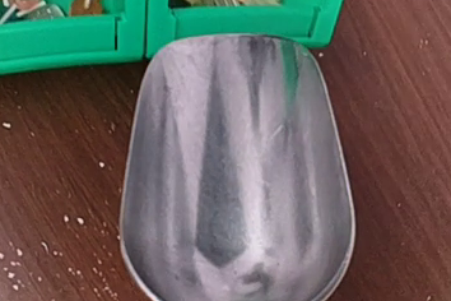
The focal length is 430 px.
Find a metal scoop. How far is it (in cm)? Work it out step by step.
Location: (240, 212)
Opposite edges: (121, 232), (353, 232)
Size in pixels = 353 - 121 = 232 px
Physical size ≈ 5.8 cm
Distance from the camera = focal length × physical size / size in pixels = 430 × 5.8 / 232 = 10.8 cm
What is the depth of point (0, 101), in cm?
27.1
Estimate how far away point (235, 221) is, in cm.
10.7
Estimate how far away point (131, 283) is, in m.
0.28
